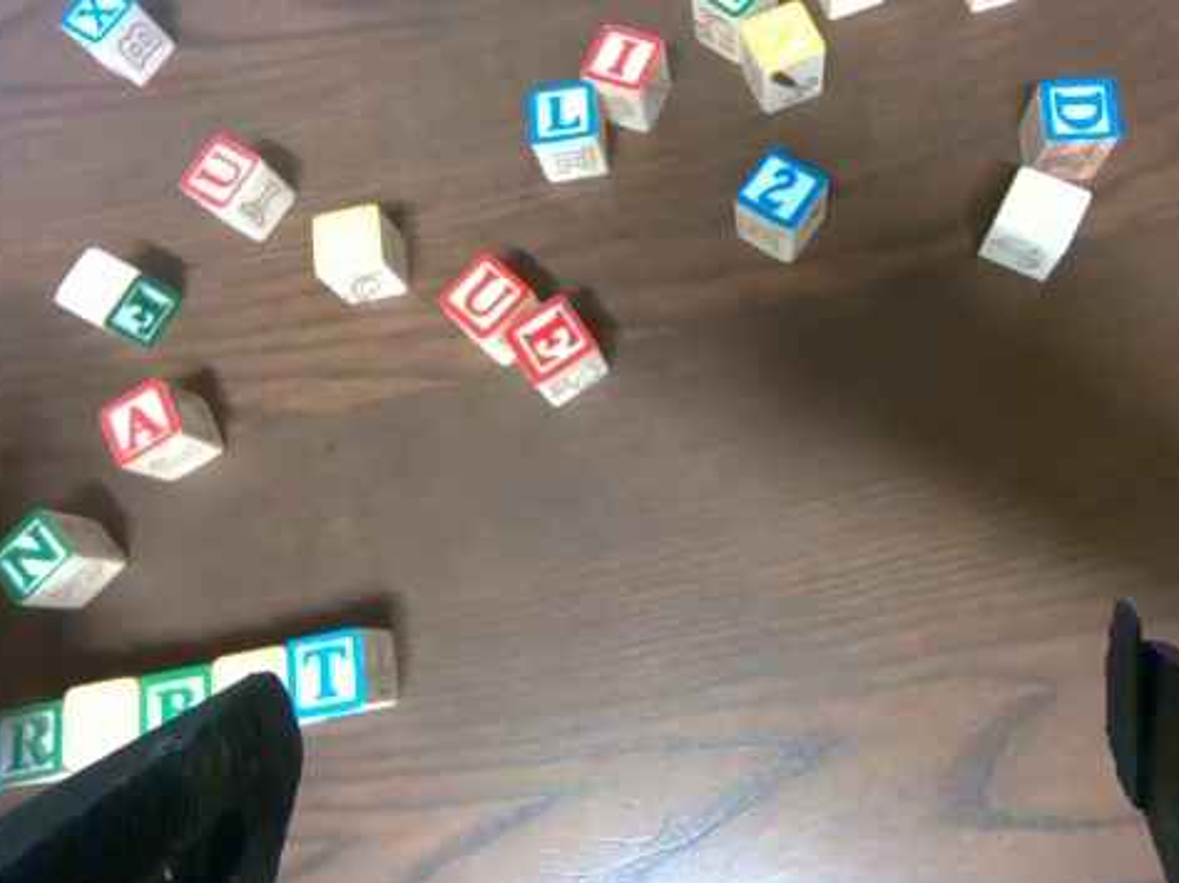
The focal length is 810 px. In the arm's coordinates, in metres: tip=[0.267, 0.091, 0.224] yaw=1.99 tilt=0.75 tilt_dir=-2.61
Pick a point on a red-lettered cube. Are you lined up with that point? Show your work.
Red-lettered cube: at (553, 344)
Spot straight below the gripper: (754, 716)
Offset right in the picture ≈ -0.078 m
Offset up in the picture ≈ 0.143 m
Picture right, in the arm's axes = (cos(yaw), sin(yaw)) = (cos(1.99), sin(1.99)) = (-0.407, 0.913)
Picture up, in the arm's axes = (-sin(yaw), cos(yaw)) = (-0.913, -0.407)
Move = offset right × picture right + offset up × picture up = -0.078 × (-0.407, 0.913) + 0.143 × (-0.913, -0.407) = (-0.099, -0.129) m
Target = tip + move = (0.267, 0.091) + (-0.099, -0.129) = (0.168, -0.038) m
Distance to move = √((-0.099)² + (-0.129)²) = 0.163 m
Lined up (within 0.02 m)? 0.163 ≥ 0.02, so no
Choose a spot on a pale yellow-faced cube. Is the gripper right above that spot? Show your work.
Pale yellow-faced cube: at (359, 247)
Spot straight below the gripper: (754, 716)
Offset right in the picture ≈ -0.167 m
Offset up in the picture ≈ 0.192 m
Picture right, in the arm's axes = (cos(yaw), sin(yaw)) = (cos(1.99), sin(1.99)) = (-0.407, 0.913)
Picture up, in the arm's axes = (-sin(yaw), cos(yaw)) = (-0.913, -0.407)
Move = offset right × picture right + offset up × picture up = -0.167 × (-0.407, 0.913) + 0.192 × (-0.913, -0.407) = (-0.107, -0.231) m
Target = tip + move = (0.267, 0.091) + (-0.107, -0.231) = (0.160, -0.140) m
Distance to move = √((-0.107)² + (-0.231)²) = 0.255 m
Lined up (within 0.02 m)? 0.255 ≥ 0.02, so no
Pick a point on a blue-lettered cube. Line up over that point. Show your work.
Blue-lettered cube: at (1073, 128)
Spot straight below the gripper: (754, 716)
Offset right in the picture ≈ 0.137 m
Offset up in the picture ≈ 0.234 m
Picture right, in the arm's axes = (cos(yaw), sin(yaw)) = (cos(1.99), sin(1.99)) = (-0.407, 0.913)
Picture up, in the arm's axes = (-sin(yaw), cos(yaw)) = (-0.913, -0.407)
Move = offset right × picture right + offset up × picture up = 0.137 × (-0.407, 0.913) + 0.234 × (-0.913, -0.407) = (-0.269, 0.030) m
Target = tip + move = (0.267, 0.091) + (-0.269, 0.030) = (-0.002, 0.121) m
Distance to move = √((-0.269)² + 0.030²) = 0.271 m
Lined up before moving (within 0.02 m)? 0.271 ≥ 0.02, so no
